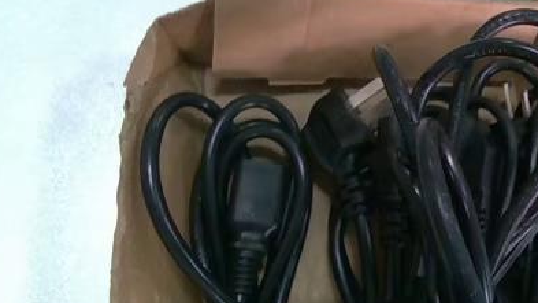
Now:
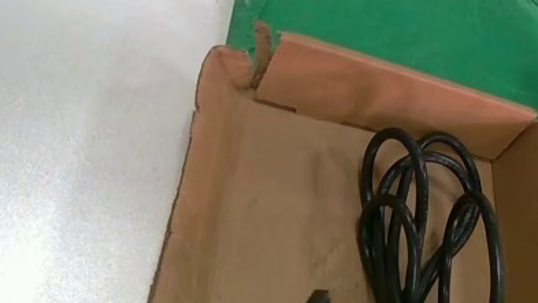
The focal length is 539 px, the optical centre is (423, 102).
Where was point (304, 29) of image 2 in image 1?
out of view
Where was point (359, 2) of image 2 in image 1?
out of view
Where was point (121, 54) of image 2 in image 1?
out of view
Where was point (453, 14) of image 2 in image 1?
out of view
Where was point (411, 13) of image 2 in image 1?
out of view
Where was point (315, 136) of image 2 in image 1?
out of view
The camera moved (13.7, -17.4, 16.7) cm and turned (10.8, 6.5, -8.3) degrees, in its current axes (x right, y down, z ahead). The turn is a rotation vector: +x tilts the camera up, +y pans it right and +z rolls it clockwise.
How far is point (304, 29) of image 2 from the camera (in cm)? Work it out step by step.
Match in image 1: out of view, so can't triangulate
Depth by eye ≈ 35.9 cm
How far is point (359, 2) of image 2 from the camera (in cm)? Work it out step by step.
Match in image 1: out of view, so can't triangulate
Depth by eye ≈ 39.4 cm
